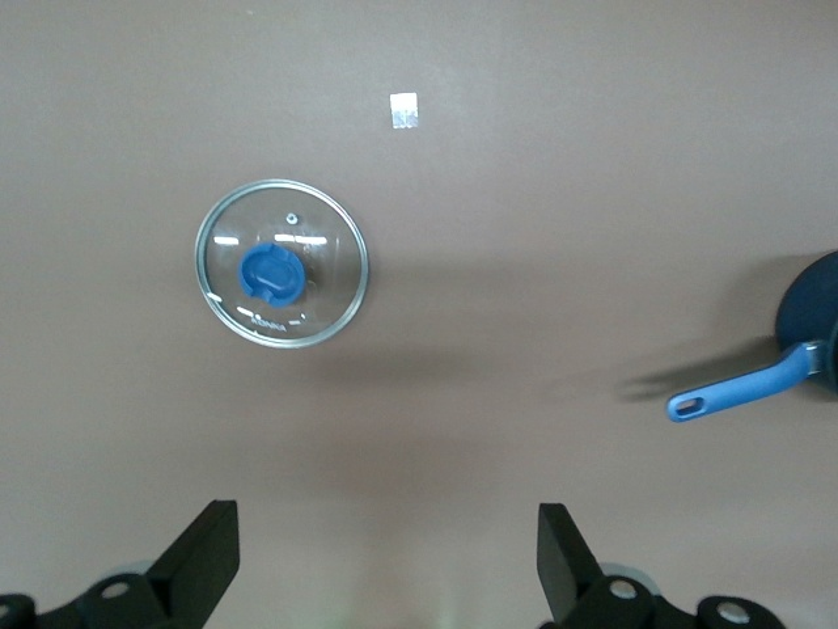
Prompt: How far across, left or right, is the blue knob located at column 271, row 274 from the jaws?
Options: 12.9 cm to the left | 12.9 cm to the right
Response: 12.9 cm to the left

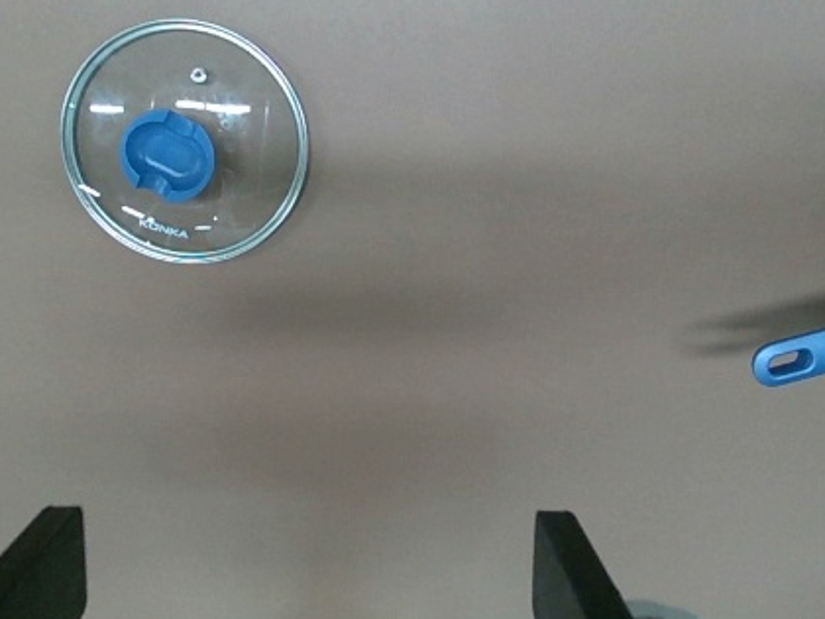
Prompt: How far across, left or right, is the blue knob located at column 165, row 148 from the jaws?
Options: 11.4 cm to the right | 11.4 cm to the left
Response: 11.4 cm to the left

